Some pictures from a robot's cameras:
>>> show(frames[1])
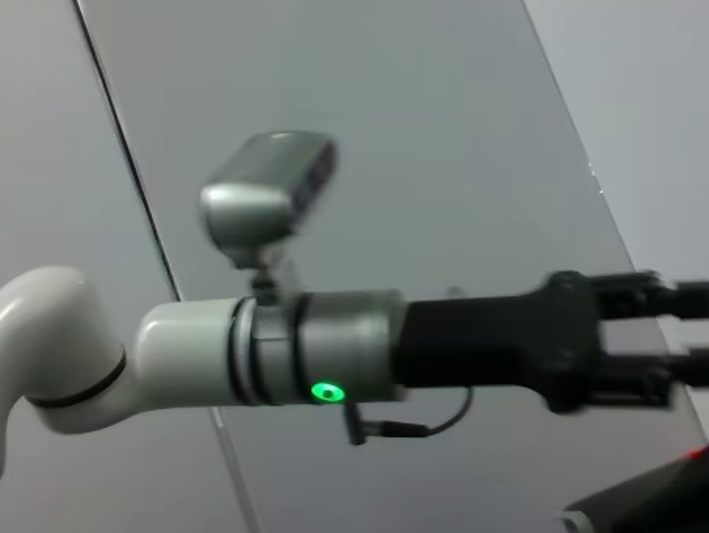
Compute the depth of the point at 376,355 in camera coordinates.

approx. 43.8 cm

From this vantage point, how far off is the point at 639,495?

approx. 58.3 cm

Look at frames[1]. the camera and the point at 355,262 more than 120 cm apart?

no

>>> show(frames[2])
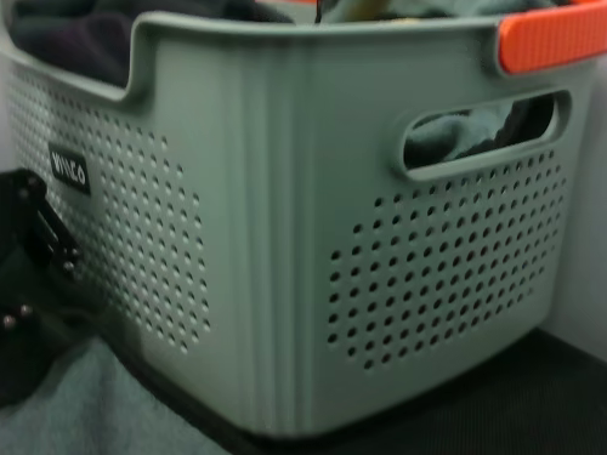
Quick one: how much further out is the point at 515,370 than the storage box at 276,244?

approx. 10.6 cm

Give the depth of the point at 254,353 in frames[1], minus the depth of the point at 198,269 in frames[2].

11.4 cm

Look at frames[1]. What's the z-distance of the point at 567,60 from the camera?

approx. 90.0 cm

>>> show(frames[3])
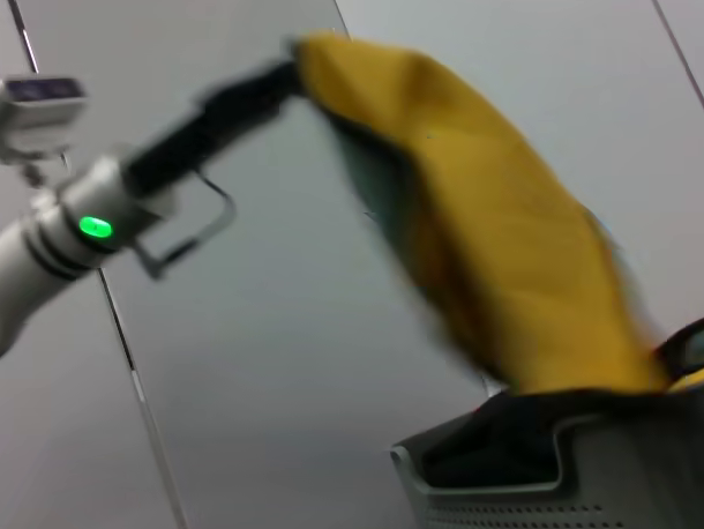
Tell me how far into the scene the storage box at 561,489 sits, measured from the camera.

approx. 42.4 cm

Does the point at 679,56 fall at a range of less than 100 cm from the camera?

yes

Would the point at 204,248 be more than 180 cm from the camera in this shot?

no

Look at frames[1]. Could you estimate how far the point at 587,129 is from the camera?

approx. 89.5 cm

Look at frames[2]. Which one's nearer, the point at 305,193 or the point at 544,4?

the point at 305,193

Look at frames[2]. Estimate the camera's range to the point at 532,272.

approx. 42.0 cm

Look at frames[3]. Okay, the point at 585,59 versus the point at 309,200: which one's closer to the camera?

the point at 585,59

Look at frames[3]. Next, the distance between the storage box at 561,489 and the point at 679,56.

approx. 39.7 cm

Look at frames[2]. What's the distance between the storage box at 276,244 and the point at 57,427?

approx. 15.4 cm

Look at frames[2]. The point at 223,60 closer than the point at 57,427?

yes

